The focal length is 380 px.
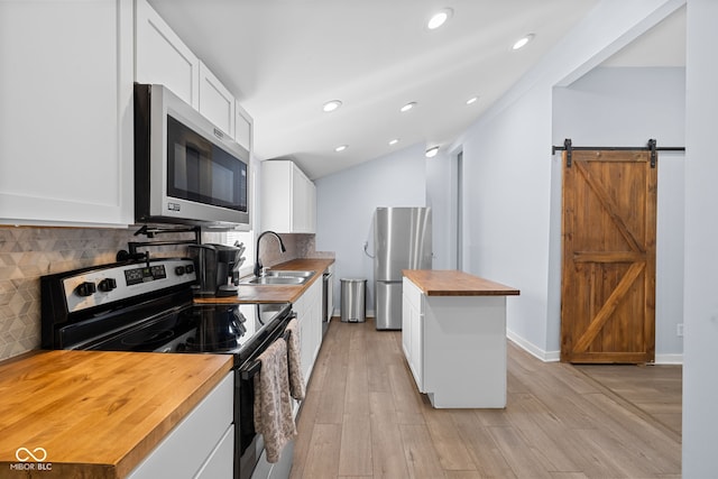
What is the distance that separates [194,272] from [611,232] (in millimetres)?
3732

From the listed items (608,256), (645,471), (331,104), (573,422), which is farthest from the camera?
(608,256)

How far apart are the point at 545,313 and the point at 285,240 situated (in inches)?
129

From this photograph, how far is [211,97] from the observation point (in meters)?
1.85

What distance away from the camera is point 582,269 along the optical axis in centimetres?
370

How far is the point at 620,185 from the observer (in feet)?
12.1

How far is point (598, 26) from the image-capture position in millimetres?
3043

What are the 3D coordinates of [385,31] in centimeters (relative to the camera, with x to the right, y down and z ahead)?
(16, -123, 227)

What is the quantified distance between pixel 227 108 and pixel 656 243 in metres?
4.04

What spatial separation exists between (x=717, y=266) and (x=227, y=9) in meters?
2.28

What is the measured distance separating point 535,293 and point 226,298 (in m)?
3.15

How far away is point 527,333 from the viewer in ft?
13.4

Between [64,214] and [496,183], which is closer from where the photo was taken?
[64,214]

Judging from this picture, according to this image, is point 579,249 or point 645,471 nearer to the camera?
point 645,471

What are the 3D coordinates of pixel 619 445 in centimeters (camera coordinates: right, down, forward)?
(153, 121, 224)

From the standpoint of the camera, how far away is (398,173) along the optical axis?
241 inches

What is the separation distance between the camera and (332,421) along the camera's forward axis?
2494 millimetres

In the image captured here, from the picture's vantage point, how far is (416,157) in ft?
20.1

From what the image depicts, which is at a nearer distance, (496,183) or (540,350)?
(540,350)

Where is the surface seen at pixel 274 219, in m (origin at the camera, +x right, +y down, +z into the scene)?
(-0.91, -0.22, 4.12)

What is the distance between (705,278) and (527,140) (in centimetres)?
288

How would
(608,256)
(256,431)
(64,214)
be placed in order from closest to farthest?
(64,214) → (256,431) → (608,256)

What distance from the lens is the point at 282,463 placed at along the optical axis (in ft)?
5.61
